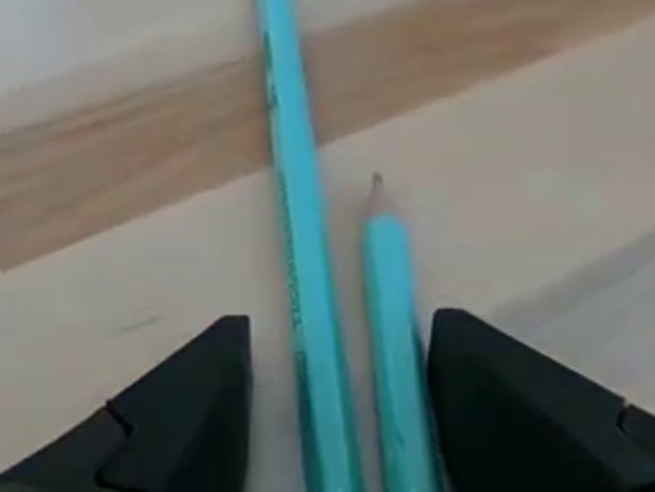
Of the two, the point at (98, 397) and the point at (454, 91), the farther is the point at (454, 91).
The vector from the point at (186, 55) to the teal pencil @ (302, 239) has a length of 5.1 cm.
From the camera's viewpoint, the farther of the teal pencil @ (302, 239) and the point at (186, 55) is the point at (186, 55).
